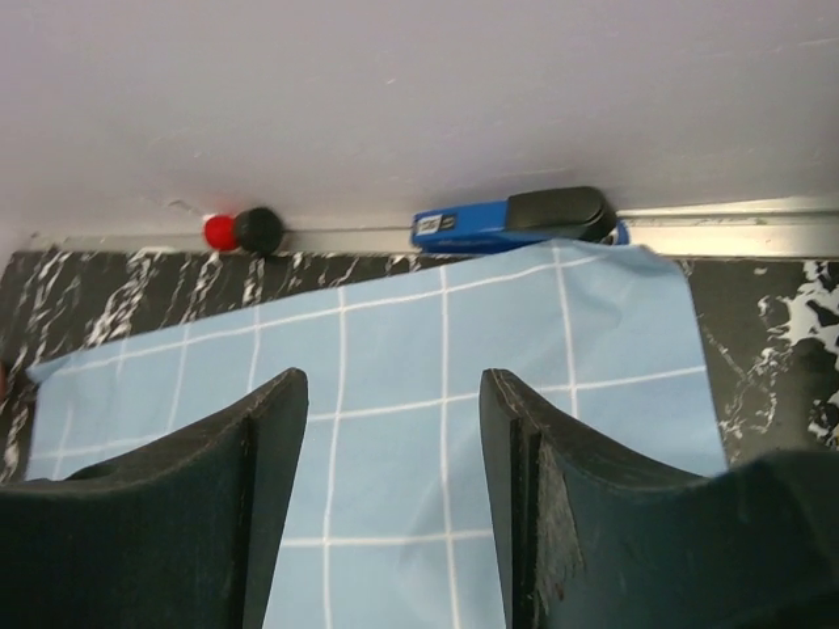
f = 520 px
how far left or right do the fingers have to go to be in line with the cloth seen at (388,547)
Tell me briefly.
Answer: Estimate: 1.2 cm left.
